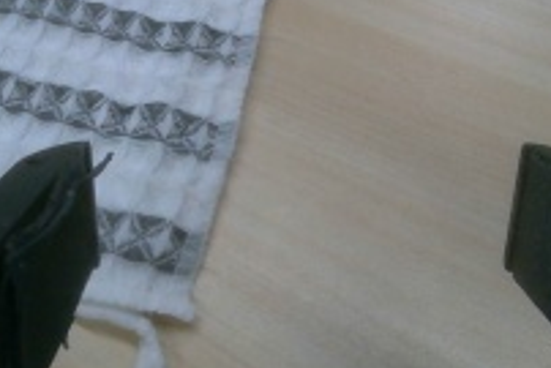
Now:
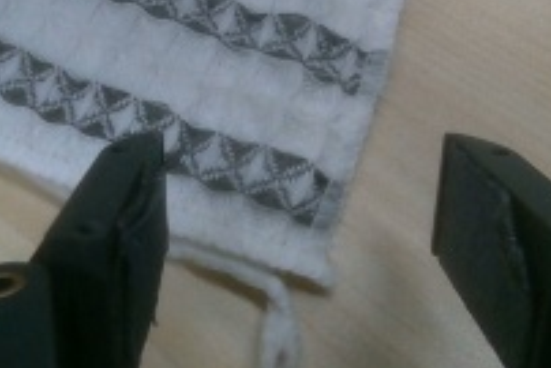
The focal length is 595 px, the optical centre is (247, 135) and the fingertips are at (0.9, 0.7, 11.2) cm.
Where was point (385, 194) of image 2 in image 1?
[239, 239]
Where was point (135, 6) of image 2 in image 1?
[27, 114]
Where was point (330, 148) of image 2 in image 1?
[188, 207]
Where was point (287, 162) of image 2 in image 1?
[150, 222]
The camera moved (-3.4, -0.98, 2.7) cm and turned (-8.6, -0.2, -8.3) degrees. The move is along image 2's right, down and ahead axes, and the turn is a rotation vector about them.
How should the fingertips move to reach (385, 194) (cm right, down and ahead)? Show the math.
In image 1: (239, 239)
Lens distortion: small
With the camera's turn undone = (239, 239) rotated by (8.6, 0.2, 8.3) degrees = (233, 147)
Shift in x = 233 - 385 = -152 px
Pixels from centre = 233 - 247 = -14 px
Depth = (focal length * move right - pixels from centre * move ahead) / shift = (595 * (-3.4) - (-14) * 2.7) / (-152) = (-2023 - (-37.8)) / (-152) = -1985.2 / (-152) = 13.1 cm
Right of the camera = (x - centre x) * depth / focal length = (385 - 247) * 13.1 / 595 = 3.0 cm
Down from the camera = (y - centre y) * depth / focal length = (194 - 135) * 13.1 / 595 = 1.3 cm
Offset = (right, down, depth) - fingertips = (3.0, 1.3, 13.1) - (0.9, 0.7, 11.2) = (2.1, 0.6, 1.9) cm
Between the fingers? maybe
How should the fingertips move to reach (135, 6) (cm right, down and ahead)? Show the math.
In image 1: (27, 114)
Lens distortion: small
With the camera's turn undone = (27, 114) rotated by (8.6, 0.2, 8.3) degrees = (37, -9)
Shift in x = 37 - 135 = -98 px
Pixels from centre = 37 - 247 = -210 px
Depth = (focal length * move right - pixels from centre * move ahead) / shift = (595 * (-3.4) - (-210) * 2.7) / (-98) = (-2023 - (-567)) / (-98) = -1456 / (-98) = 14.9 cm
Right of the camera = (x - centre x) * depth / focal length = (135 - 247) * 14.9 / 595 = -2.8 cm
Down from the camera = (y - centre y) * depth / focal length = (6 - 135) * 14.9 / 595 = -3.2 cm
Offset = (right, down, depth) - fingertips = (-2.8, -3.2, 14.9) - (0.9, 0.7, 11.2) = (-3.7, -3.9, 3.7) cm
Between the fingers? no
